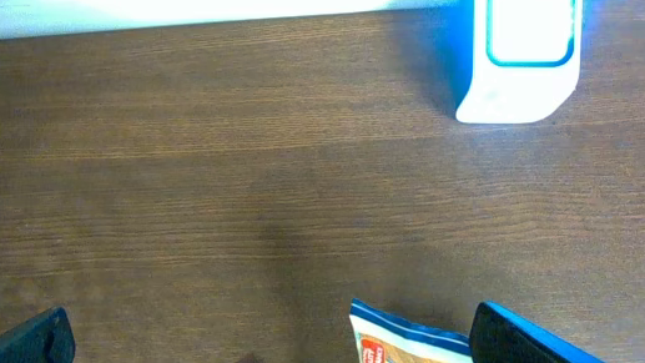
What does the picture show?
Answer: It shows a wood-grain surface seen from above, with a glowing white device, part of a packet and the dark tips of a gripper.
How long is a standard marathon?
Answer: A standard marathon is about 42.2 kilometres long.
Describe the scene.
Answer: A dark brown wood-grain surface fills most of the view, with a bright white strip along the top edge. A white device with a blue glow stands at the upper right. At the bottom, part of a packet with a blue and white edge shows near a dark gripper finger, and another dark finger is at the lower left.
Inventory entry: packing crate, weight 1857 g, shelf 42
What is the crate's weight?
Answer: The crate's weight is 1857 g.
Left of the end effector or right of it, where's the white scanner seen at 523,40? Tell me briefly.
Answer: It's right for the white scanner seen at 523,40.
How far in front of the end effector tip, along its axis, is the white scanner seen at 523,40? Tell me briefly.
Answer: 11.3 inches.
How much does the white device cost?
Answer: The photo doesn't show its price, so I can't tell.
